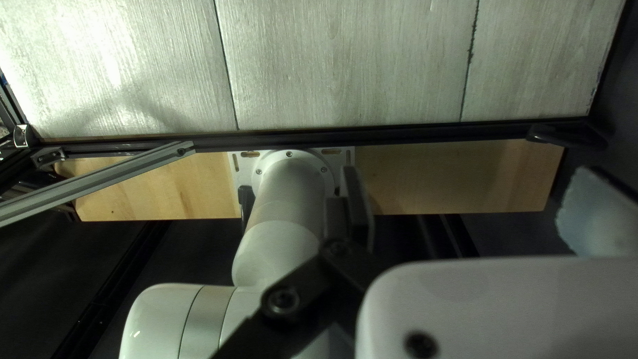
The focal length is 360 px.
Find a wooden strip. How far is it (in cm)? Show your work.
Position in the image: (541, 38)
Edges: (471, 60), (604, 60)
Apparent size = 604 - 471 = 133 px
Physical size ≈ 15.5 cm
Depth = focal length * physical size / apparent size = 360 * 15.5 / 133 = 42.0 cm
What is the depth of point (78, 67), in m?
0.48
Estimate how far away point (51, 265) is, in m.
0.84
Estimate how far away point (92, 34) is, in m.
0.45
